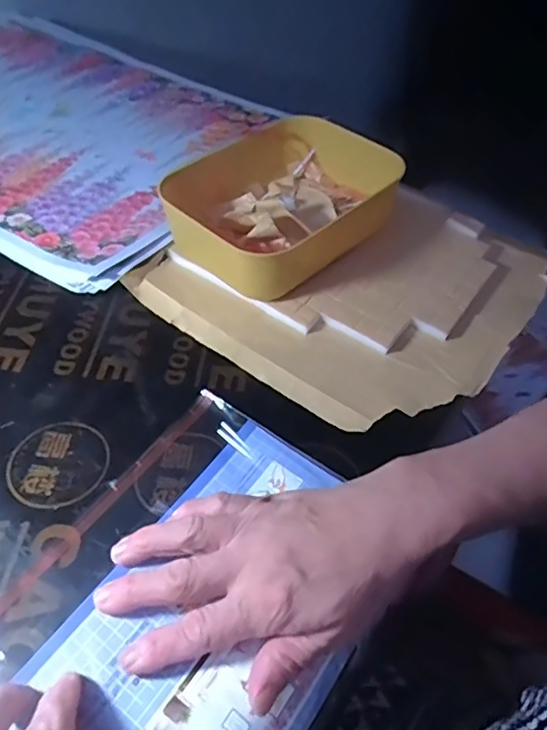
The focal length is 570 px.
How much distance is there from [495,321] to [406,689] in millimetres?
321

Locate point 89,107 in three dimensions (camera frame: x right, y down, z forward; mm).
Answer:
(-213, -297, 657)

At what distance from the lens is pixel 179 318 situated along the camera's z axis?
0.449 meters

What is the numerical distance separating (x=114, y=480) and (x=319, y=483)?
0.129 metres

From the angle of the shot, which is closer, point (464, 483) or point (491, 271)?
point (464, 483)

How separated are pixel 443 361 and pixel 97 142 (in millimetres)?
428

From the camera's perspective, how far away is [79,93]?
2.222ft

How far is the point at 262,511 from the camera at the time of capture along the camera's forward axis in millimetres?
317

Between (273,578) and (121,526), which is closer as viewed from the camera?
(273,578)

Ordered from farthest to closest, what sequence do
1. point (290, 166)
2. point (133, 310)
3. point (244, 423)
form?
point (290, 166), point (133, 310), point (244, 423)

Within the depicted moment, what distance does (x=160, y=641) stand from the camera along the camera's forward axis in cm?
28.4

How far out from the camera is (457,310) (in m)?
0.459

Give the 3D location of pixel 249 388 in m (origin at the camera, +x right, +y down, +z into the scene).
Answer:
(-0.017, 0.017, 0.414)

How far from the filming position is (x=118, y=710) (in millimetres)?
278

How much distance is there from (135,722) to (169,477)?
13.3cm

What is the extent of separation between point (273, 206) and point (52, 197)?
0.224m

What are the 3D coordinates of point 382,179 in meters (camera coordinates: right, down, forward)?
(0.098, -0.165, 0.508)

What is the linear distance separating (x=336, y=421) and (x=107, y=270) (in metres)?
0.225

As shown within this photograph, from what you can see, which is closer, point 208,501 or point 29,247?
point 208,501

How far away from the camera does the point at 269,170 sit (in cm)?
54.3

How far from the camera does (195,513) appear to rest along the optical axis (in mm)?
322

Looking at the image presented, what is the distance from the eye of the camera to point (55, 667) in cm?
28.9

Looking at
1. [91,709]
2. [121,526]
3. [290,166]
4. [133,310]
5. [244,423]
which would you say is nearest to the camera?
[91,709]
